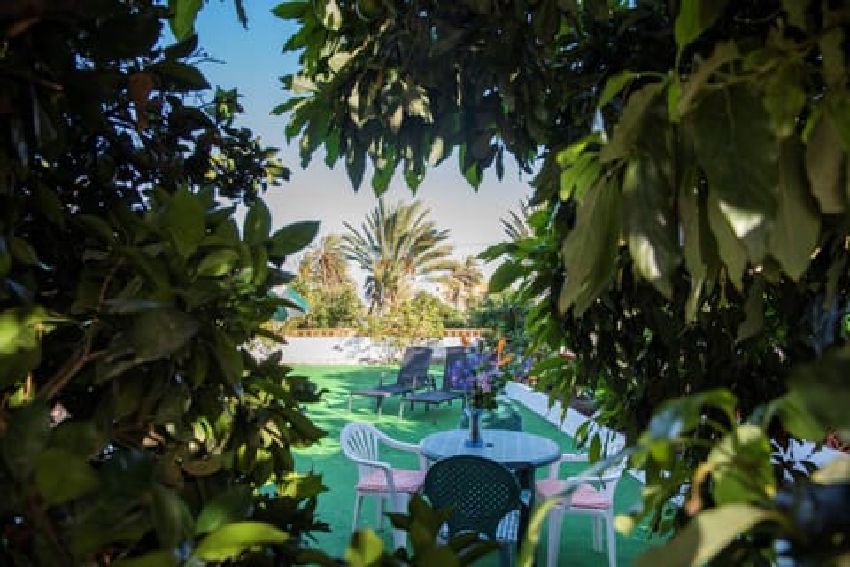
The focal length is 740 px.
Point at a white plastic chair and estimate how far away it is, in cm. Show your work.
Location: (381, 473)
Edge pixels: (358, 422), (404, 543)
Apparent size = sqrt((404 - 358)^2 + (543 - 422)^2) = 129 px
True size ≈ 79.6 cm
Depth = focal length * true size / apparent size = 740 * 79.6 / 129 = 456.6 cm
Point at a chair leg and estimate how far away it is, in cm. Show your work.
Location: (401, 507)
Edge pixels: (397, 548), (402, 493)
Apparent size = sqrt((402 - 397)^2 + (548 - 493)^2) = 55 px
True size ≈ 32.5 cm
Depth = focal length * true size / apparent size = 740 * 32.5 / 55 = 437.3 cm
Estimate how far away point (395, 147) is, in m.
2.195
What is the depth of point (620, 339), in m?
2.243
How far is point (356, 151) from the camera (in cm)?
215.0
